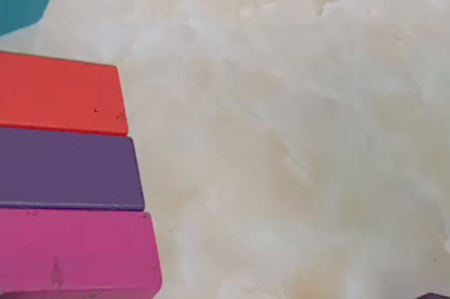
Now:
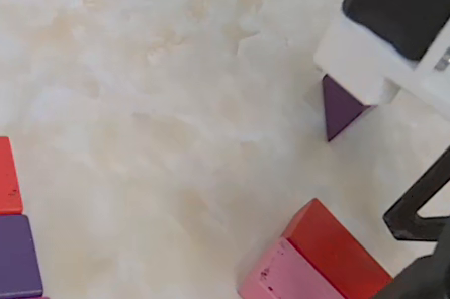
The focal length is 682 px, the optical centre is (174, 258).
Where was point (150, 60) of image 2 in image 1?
[241, 13]
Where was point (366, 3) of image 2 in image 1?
moved
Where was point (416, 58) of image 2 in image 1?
moved
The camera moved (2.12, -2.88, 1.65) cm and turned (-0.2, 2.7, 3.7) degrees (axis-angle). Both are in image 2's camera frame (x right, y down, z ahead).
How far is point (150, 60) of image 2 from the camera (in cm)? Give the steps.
Same point in image 1: (241, 13)
Lens distortion: small, but non-square pixels can throw off triangulation
Depth ≈ 32.2 cm
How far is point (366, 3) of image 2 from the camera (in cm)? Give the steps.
Same point in image 1: it moved, so can't triangulate
Depth ≈ 20.5 cm
